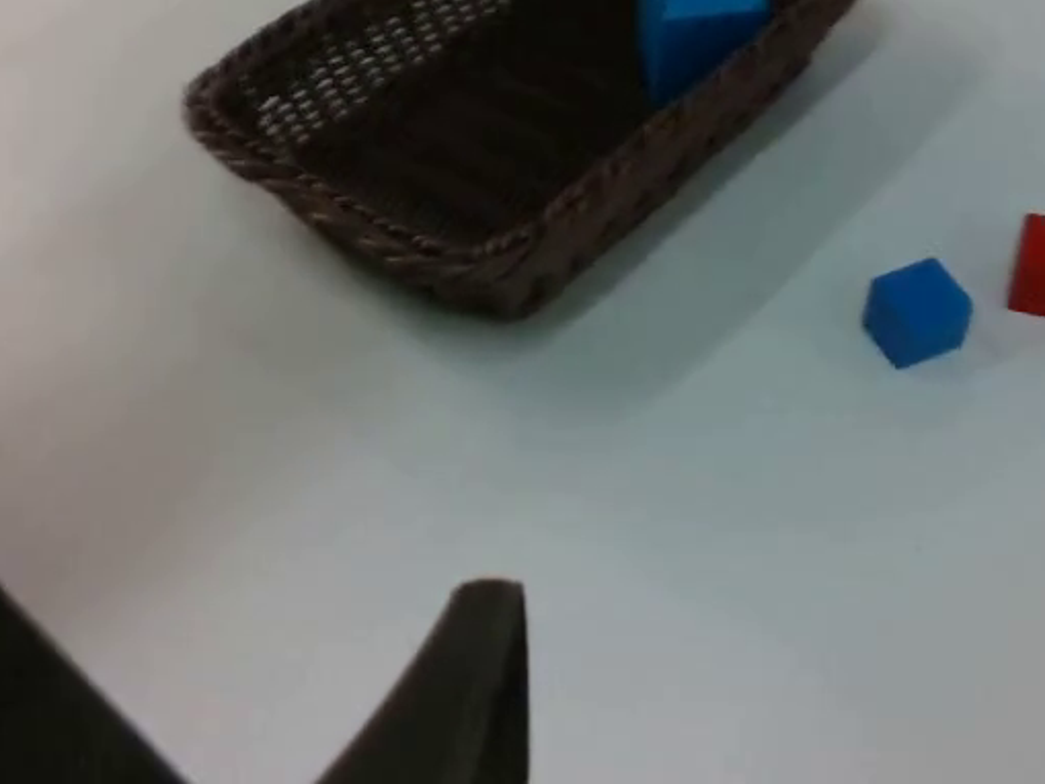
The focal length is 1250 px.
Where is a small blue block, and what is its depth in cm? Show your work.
Position in the image: (916, 310)
Endpoints: (868, 331), (966, 293)
Apparent size = sqrt((966 - 868)^2 + (331 - 293)^2) = 105 px
Physical size ≈ 4.0 cm
Depth = focal length * physical size / apparent size = 1250 * 4.0 / 105 = 47.6 cm
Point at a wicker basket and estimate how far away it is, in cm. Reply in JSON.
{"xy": [446, 111], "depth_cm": 60.5}
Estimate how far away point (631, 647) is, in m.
0.419
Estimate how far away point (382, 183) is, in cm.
57.4
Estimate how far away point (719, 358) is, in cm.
50.1
